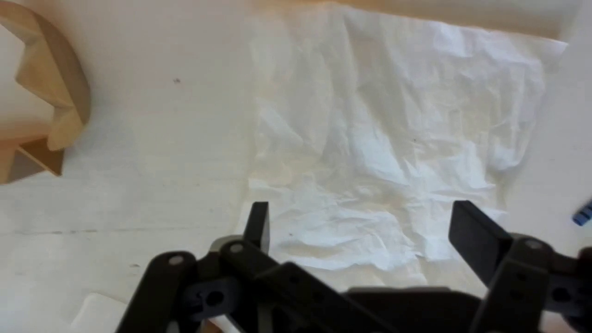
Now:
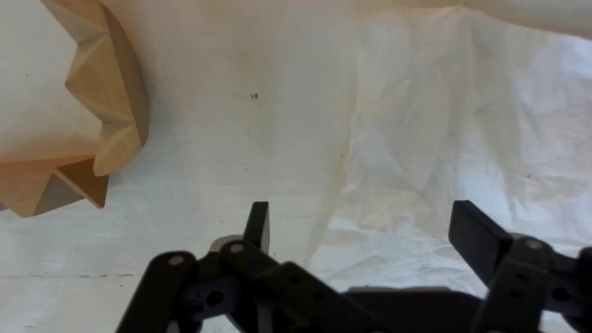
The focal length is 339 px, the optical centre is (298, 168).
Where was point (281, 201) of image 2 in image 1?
[208, 166]
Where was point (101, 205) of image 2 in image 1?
[59, 174]
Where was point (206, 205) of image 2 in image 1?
[147, 171]
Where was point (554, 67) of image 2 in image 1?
[424, 48]
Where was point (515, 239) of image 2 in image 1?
on the gripper
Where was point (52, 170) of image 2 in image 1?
[16, 148]
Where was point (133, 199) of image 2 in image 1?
[87, 168]
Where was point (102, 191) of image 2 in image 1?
[59, 163]
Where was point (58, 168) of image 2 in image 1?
[21, 146]
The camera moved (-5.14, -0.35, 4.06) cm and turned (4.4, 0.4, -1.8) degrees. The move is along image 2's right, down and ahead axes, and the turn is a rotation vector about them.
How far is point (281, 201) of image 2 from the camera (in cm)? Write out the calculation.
In image 1: (208, 166)
Lens distortion: small
Without the rotation = (208, 166) rotated by (-4.4, -0.4, 1.8) degrees = (205, 189)
Disparity in x = 205 - 281 = -76 px
Pixels from centre = 205 - 298 = -93 px
Depth = (focal length · move right - pixels from centre · move ahead) / disparity = (339 · (-5.14) - (-93) · 4.06) / (-76) = (-1742.46 - (-377.58)) / (-76) = -1364.88 / (-76) = 18.0 cm
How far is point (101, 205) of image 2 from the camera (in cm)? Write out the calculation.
In image 1: (59, 174)
Lens distortion: small
Without the rotation = (59, 174) rotated by (-4.4, -0.4, 1.8) degrees = (54, 193)
Disparity in x = 54 - 101 = -47 px
Pixels from centre = 54 - 298 = -244 px
Depth = (focal length · move right - pixels from centre · move ahead) / disparity = (339 · (-5.14) - (-244) · 4.06) / (-47) = (-1742.46 - (-990.64)) / (-47) = -751.82 / (-47) = 16.0 cm
